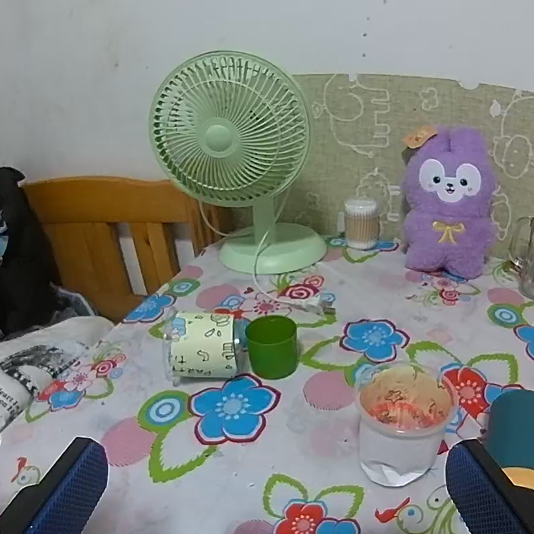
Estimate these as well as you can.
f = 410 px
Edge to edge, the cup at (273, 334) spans 5 cm.
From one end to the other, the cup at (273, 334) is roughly 7 cm.
